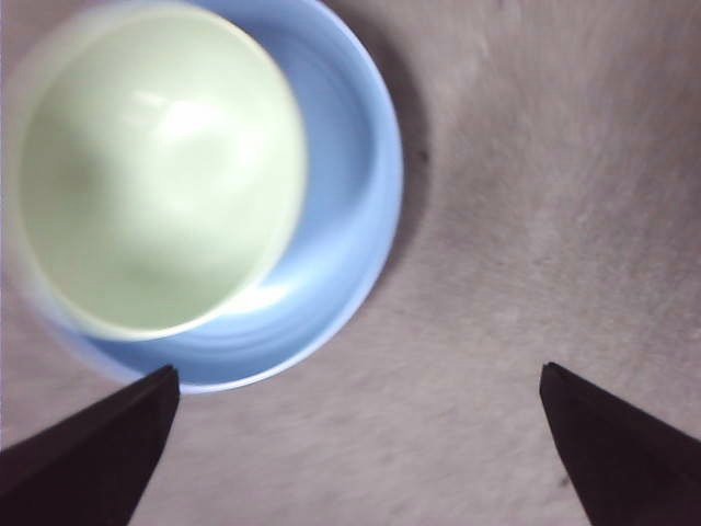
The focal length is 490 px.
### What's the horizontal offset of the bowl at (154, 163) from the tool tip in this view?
left: 4.3 inches

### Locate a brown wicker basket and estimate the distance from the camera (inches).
I can't find the brown wicker basket in this picture.

